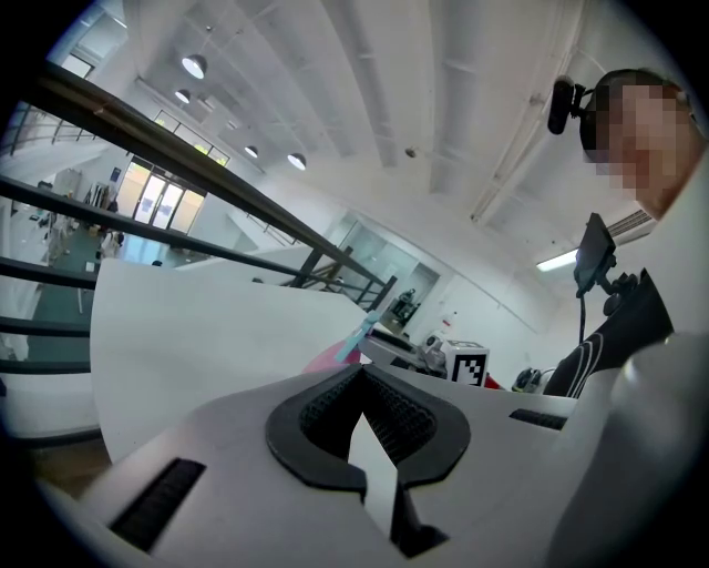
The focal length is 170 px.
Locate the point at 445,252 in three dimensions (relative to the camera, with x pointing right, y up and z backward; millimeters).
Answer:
(2364, 838, -4166)

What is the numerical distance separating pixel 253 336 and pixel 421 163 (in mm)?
5077

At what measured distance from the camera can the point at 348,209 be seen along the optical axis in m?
5.306

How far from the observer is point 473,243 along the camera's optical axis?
12.966 ft

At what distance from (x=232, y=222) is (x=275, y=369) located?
999.8cm

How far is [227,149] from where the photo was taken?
5090mm

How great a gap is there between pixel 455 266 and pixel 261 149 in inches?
366.02

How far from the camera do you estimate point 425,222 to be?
14.517 ft

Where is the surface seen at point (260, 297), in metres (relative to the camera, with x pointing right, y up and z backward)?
(-0.358, -0.053, -0.566)

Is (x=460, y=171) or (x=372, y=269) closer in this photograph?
(x=460, y=171)

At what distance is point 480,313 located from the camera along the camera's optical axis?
12.095 ft

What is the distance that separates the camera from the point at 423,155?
10.871ft

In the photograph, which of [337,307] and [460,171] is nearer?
[337,307]

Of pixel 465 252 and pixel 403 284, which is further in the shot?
pixel 403 284

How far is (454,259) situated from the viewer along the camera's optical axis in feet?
13.359

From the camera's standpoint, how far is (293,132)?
4676mm

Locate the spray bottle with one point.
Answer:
(338, 356)

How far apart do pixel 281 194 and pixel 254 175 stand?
2.914 m
